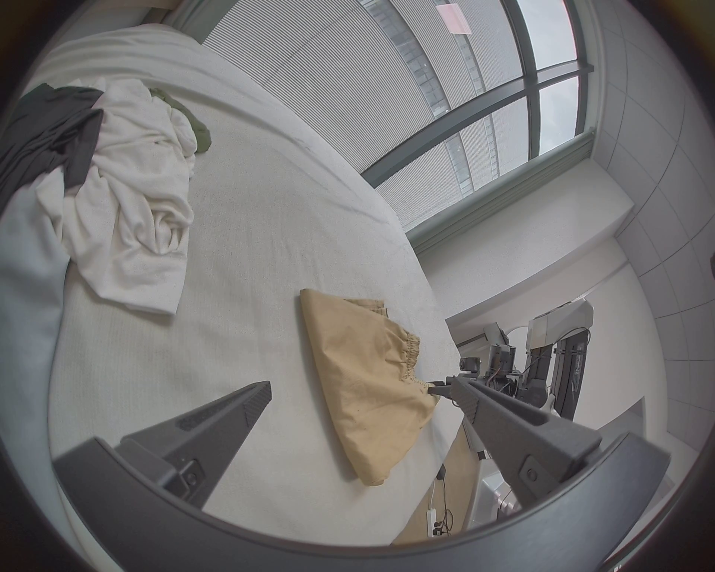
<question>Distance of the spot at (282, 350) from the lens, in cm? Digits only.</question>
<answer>19.8</answer>
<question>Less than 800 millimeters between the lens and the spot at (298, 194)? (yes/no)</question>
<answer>Yes.</answer>
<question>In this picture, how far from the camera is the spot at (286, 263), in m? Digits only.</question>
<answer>0.264</answer>
